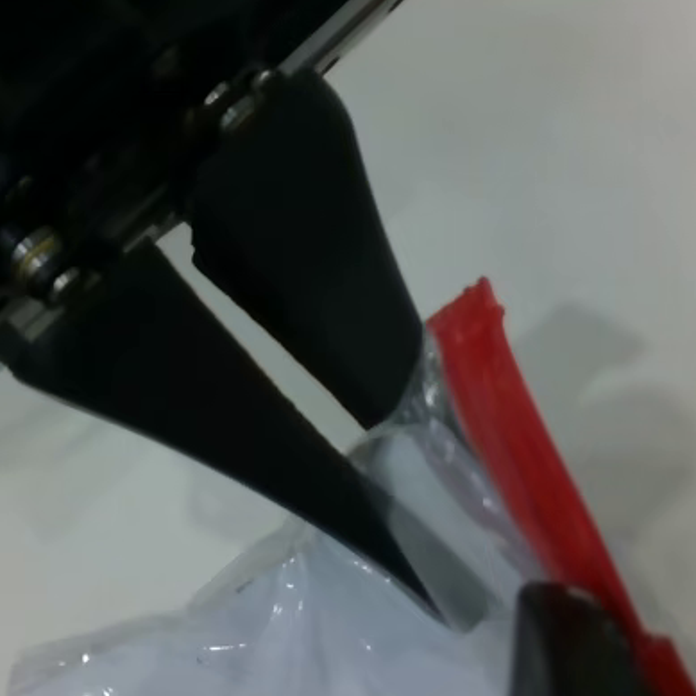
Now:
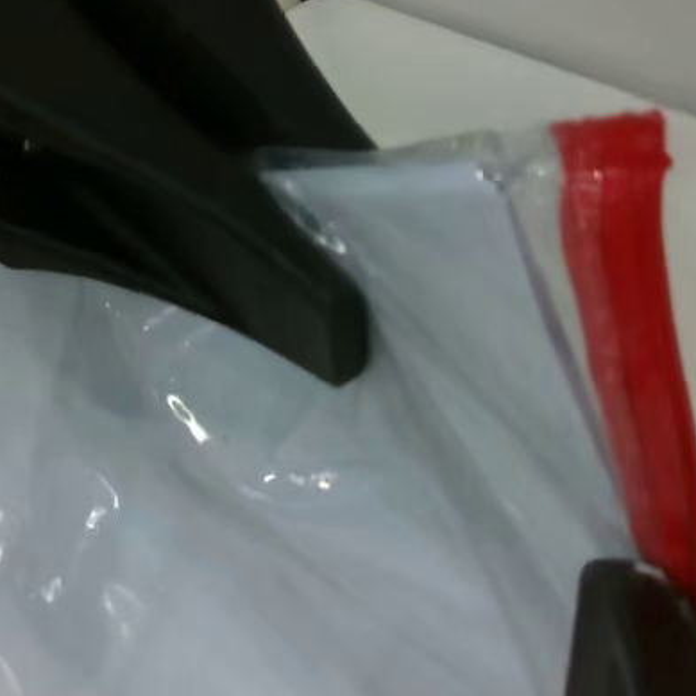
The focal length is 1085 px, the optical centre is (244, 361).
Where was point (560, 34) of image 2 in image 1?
out of view
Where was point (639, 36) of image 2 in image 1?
out of view
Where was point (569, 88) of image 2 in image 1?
out of view
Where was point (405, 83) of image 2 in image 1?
out of view
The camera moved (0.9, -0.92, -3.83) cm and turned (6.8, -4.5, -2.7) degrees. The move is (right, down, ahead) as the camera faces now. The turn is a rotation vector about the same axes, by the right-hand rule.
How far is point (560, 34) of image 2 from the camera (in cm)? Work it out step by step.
Match in image 1: out of view, so can't triangulate
Depth ≈ 51.0 cm
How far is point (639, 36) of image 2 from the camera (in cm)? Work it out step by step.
Match in image 1: out of view, so can't triangulate
Depth ≈ 46.7 cm
